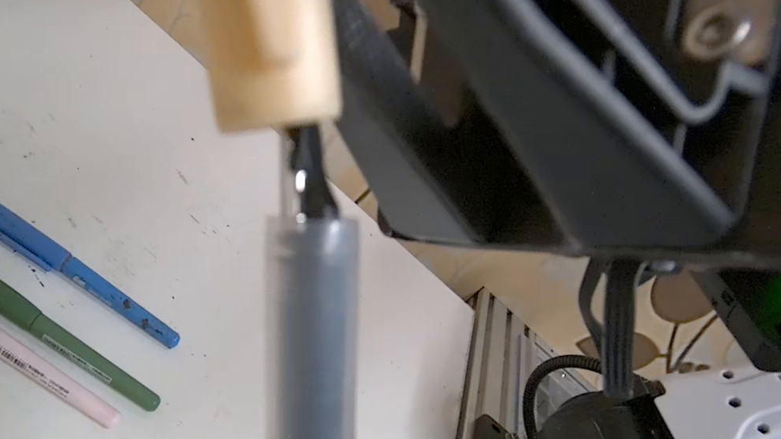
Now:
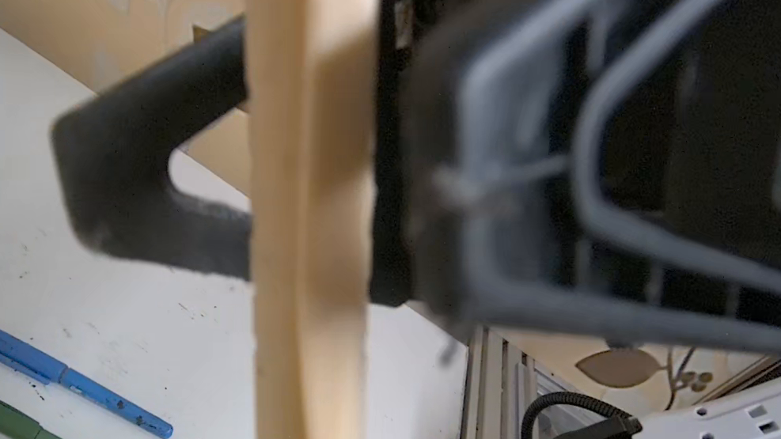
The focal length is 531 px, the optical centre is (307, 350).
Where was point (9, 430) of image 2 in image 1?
[4, 310]
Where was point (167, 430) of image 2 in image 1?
[173, 338]
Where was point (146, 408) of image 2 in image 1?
[153, 312]
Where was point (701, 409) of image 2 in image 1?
[727, 372]
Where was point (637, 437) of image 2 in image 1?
[659, 401]
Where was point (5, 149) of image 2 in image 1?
[14, 23]
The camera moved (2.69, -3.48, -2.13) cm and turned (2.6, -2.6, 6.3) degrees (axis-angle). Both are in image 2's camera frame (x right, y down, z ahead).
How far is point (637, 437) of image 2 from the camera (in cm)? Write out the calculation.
Match in image 1: (659, 401)
Lens distortion: small
With the camera's turn undone = (659, 401) rotated by (-2.6, 2.6, -6.3) degrees = (701, 386)
Shift in x = 701 - 637 = 64 px
Pixels from centre = 701 - 307 = 394 px
Depth = (focal length * move right - pixels from centre * move ahead) / shift = (531 * 2.69 - 394 * (-2.13)) / 64 = (1428.39 - (-839.22)) / 64 = 2267.61 / 64 = 35.4 cm
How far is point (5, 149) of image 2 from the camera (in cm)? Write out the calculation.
Match in image 1: (14, 23)
Lens distortion: small, but non-square pixels can throw off triangulation
Estimated depth ~ 47.1 cm
